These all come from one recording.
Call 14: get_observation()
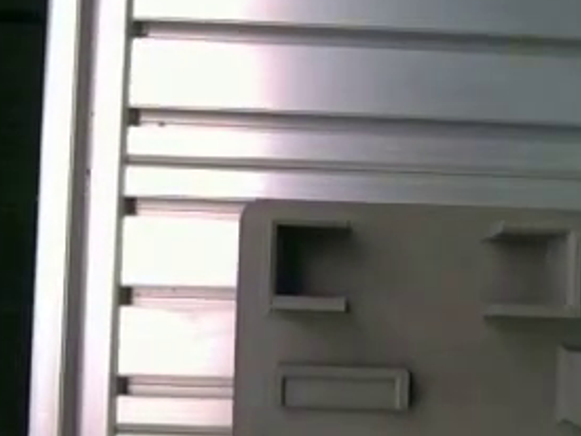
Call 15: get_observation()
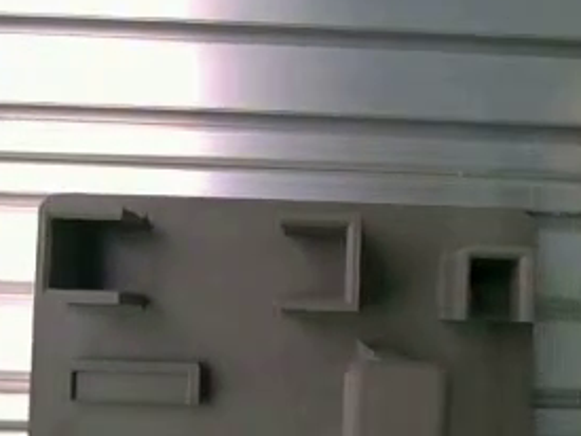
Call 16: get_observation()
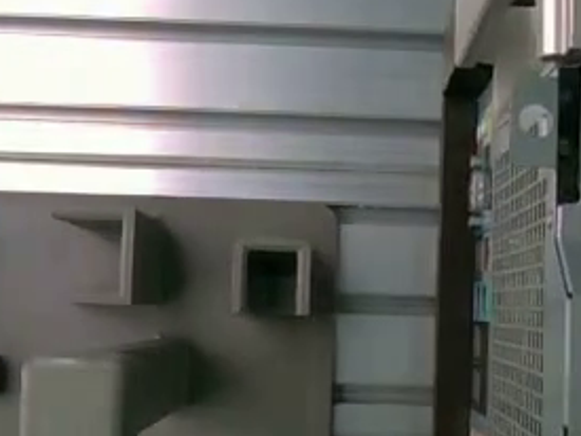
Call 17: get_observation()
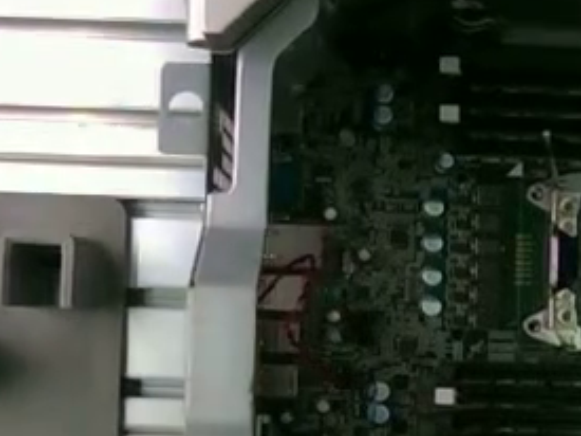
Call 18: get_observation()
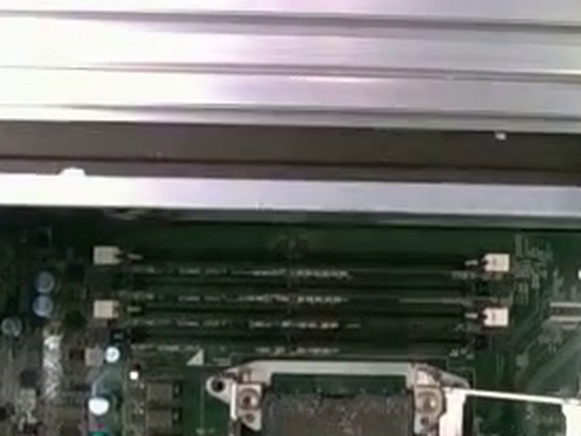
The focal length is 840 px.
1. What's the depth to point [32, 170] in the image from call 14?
It's about 124.9 centimeters away.
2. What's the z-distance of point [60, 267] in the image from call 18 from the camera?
Somewhere near 33.7 centimeters.
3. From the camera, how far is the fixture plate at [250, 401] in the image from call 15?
36.4 centimeters.
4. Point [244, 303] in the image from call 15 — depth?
Roughly 36.9 centimeters from the viewpoint.
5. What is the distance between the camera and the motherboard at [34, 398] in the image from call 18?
I'd say 33.5 centimeters.
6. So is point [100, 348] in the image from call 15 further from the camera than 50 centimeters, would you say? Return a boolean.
False
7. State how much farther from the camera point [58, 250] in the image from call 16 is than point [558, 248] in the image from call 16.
My estimate is 16.2 centimeters.
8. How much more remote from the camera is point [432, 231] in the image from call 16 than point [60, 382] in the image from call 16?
The gap is 14.5 centimeters.
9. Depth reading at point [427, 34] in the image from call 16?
About 38.3 centimeters from the camera.
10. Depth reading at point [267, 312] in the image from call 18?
33.0 centimeters from the camera.
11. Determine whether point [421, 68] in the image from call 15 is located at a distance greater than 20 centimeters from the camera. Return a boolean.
True
